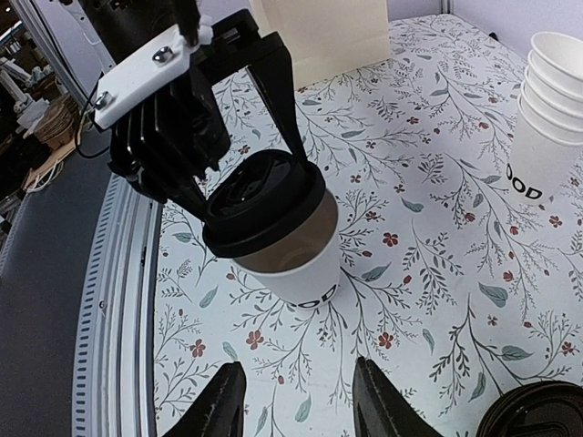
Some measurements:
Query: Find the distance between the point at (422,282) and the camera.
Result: 27.3 cm
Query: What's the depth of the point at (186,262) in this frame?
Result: 35.6 cm
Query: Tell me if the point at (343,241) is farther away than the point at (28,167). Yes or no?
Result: No
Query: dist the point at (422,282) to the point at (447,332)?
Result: 5.5 cm
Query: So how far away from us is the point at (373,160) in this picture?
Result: 37.7 cm
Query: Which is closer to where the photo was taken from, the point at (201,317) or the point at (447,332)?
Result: The point at (447,332)
